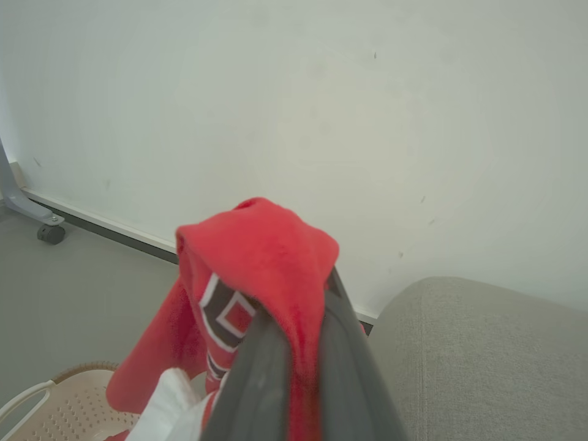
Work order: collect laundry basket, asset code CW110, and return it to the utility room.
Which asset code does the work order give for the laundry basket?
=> CW110
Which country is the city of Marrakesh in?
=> Morocco
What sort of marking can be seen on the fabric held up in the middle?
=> It has a dark patch with a pale-outlined, diamond-like shape on it.
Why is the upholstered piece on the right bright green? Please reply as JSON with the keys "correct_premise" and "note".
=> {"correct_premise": false, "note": "The upholstered piece on the right is grey, not bright green."}
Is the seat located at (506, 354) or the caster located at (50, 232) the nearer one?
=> The seat
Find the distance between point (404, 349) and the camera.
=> Around 34.1 centimeters
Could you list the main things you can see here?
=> Red cloth, gripper, basket, grey upholstered furniture, wall, floor, caster
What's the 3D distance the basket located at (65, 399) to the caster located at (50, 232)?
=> Around 55.2 centimeters
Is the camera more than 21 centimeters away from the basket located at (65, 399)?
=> Yes
